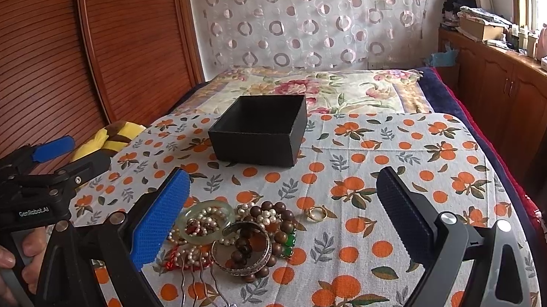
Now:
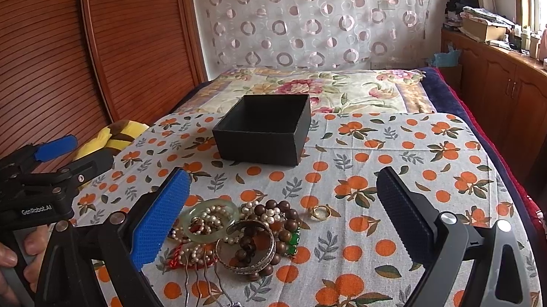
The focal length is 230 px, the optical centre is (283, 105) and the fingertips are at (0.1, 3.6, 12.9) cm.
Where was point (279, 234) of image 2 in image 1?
[275, 236]
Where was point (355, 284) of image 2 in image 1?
[351, 286]
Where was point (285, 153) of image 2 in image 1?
[281, 154]
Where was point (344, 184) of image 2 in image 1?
[340, 184]
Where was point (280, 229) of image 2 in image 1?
[276, 230]
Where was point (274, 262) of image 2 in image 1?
[270, 263]
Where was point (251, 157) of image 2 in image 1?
[247, 158]
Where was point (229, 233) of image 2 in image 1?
[225, 235]
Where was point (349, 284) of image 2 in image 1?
[345, 285]
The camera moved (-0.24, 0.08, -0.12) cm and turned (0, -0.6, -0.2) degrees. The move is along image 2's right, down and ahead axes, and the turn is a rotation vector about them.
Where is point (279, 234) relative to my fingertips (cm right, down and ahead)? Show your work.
In image 1: (275, 236)
Lens distortion: too large to triangulate
Estimated depth ≈ 20.7 cm
Right of the camera ≈ -0.4 cm
Down from the camera ≈ 13.1 cm
From the fingertips = (right, down, depth) - fingertips = (-0.4, 13.1, 20.7) - (0.1, 3.6, 12.9) = (-0.5, 9.5, 7.8) cm
Would the fingertips close on that exact spot? no
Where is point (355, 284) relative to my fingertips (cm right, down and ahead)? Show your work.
In image 1: (351, 286)
Lens distortion: too large to triangulate
Estimated depth ≈ 15.3 cm
Right of the camera ≈ 6.5 cm
Down from the camera ≈ 16.2 cm
From the fingertips = (right, down, depth) - fingertips = (6.5, 16.2, 15.3) - (0.1, 3.6, 12.9) = (6.4, 12.6, 2.4) cm
Would the fingertips close on that exact spot? no
